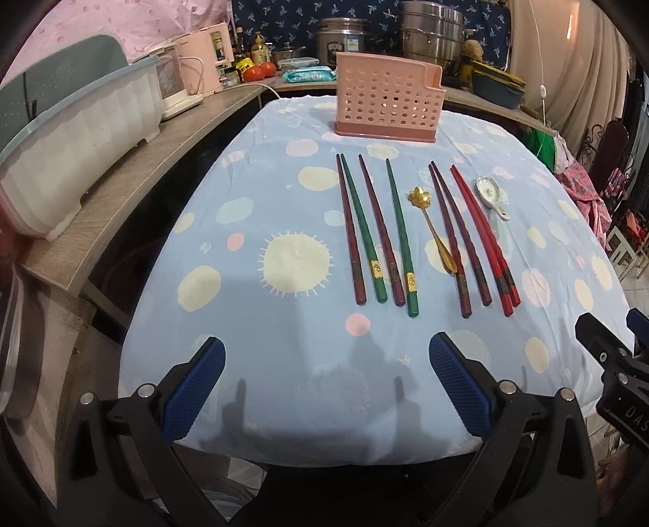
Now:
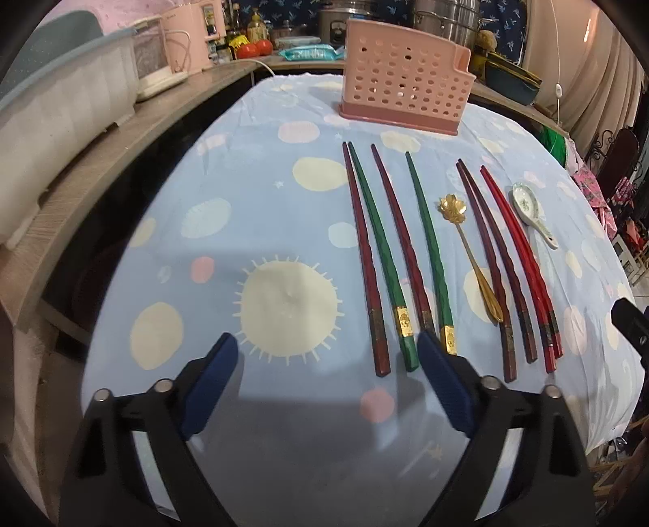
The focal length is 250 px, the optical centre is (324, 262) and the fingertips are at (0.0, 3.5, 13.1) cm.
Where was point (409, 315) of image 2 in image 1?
[381, 265]
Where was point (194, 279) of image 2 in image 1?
[229, 248]
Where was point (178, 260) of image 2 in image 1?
[216, 237]
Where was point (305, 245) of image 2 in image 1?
[307, 224]
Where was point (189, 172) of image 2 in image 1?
[218, 180]
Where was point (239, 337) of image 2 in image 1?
[262, 283]
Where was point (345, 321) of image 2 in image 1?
[335, 270]
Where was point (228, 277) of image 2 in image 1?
[254, 245]
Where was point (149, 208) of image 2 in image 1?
[187, 206]
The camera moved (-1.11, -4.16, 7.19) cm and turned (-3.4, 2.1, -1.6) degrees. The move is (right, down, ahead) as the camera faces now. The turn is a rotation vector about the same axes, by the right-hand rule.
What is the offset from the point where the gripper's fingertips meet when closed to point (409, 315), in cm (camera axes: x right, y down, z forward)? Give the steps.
Match in image 1: (381, 265)
Lens distortion: small
Corrected for the turn = (381, 265) rotated by (3.4, -2.1, 1.6) degrees = (372, 252)
Shift in y = 252 - 315 = -63 px
Pixels from centre = 252 - 262 = -10 px
Depth = (focal length × move down - pixels from centre × move ahead) / shift = (250 × (-4.16) - (-10) × 7.19) / (-63) = (-1040 - (-71.9)) / (-63) = -968.1 / (-63) = 15.4 cm
Right of the camera ≈ 5.5 cm
Down from the camera ≈ 3.4 cm
Offset = (right, down, depth) - fingertips = (5.5, 3.4, 15.4) - (0.0, 3.5, 13.1) = (5.5, -0.1, 2.3) cm
Is that point where the fingertips would close? no
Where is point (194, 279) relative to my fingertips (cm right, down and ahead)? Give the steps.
Match in image 1: (229, 248)
Lens distortion: large, but it mostly cancels out here
Corrected for the turn = (229, 248) rotated by (3.4, -2.1, 1.6) degrees = (218, 230)
Shift in y = 230 - 279 = -49 px
Pixels from centre = 230 - 262 = -32 px
Depth = (focal length × move down - pixels from centre × move ahead) / shift = (250 × (-4.16) - (-32) × 7.19) / (-49) = (-1040 - (-230.08)) / (-49) = -809.92 / (-49) = 16.5 cm
Right of the camera ≈ -9.5 cm
Down from the camera ≈ 1.2 cm
Offset = (right, down, depth) - fingertips = (-9.5, 1.2, 16.5) - (0.0, 3.5, 13.1) = (-9.5, -2.3, 3.4) cm
Is that point where the fingertips would close? no
